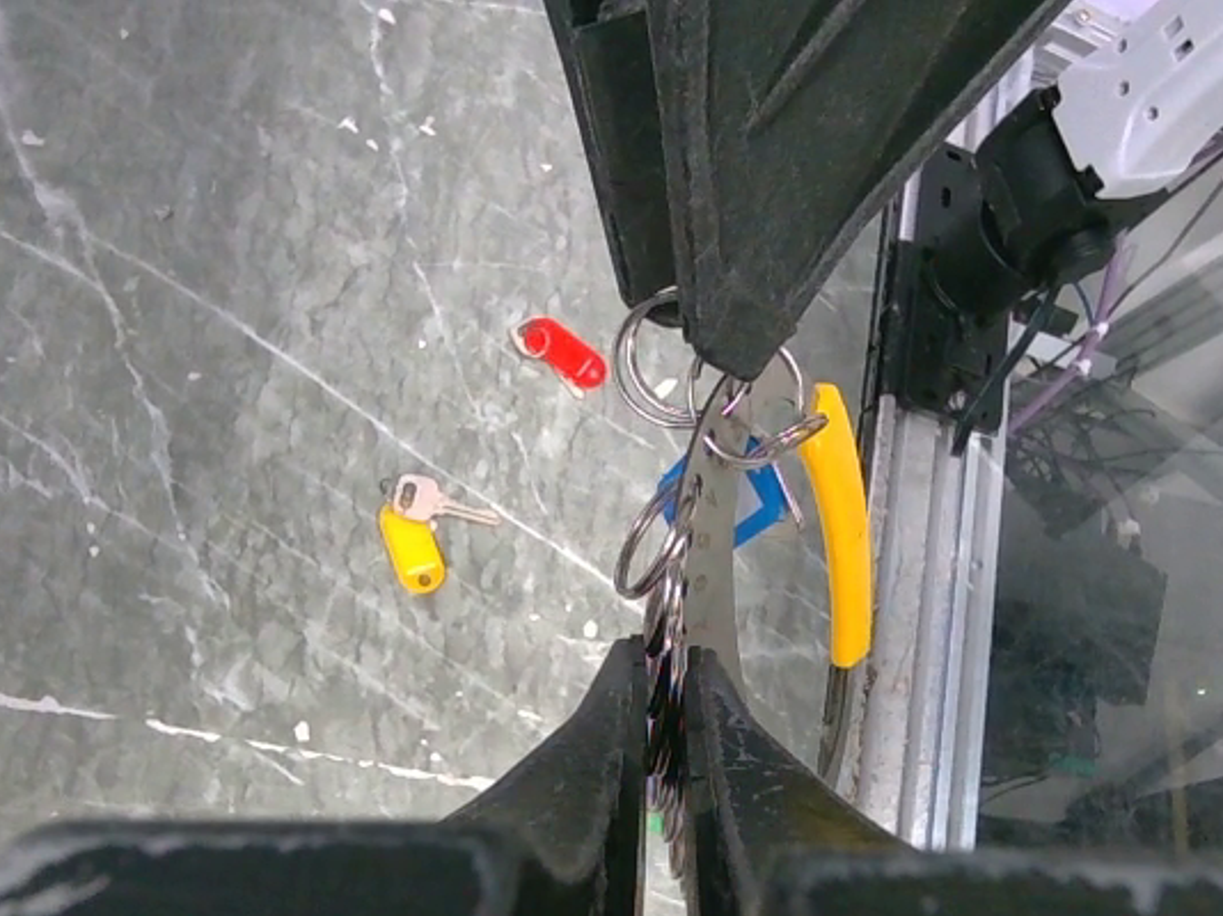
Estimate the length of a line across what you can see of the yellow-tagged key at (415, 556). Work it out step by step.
Physical size ≈ 3.9 cm
Edge pixels: (401, 516), (428, 591)
Size in the image = √((428 − 401)² + (591 − 516)²) = 80 px
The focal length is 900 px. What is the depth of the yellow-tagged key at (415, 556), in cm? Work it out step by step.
Depth = focal length × physical size ÷ size in the image = 900 × 3.9 ÷ 80 = 43.9 cm
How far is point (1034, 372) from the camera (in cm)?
60.0
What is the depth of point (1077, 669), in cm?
54.7
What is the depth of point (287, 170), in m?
0.466
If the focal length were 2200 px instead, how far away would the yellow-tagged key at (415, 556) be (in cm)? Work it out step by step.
Depth = focal length × physical size ÷ size in the image = 2200 × 3.9 ÷ 80 = 107.2 cm
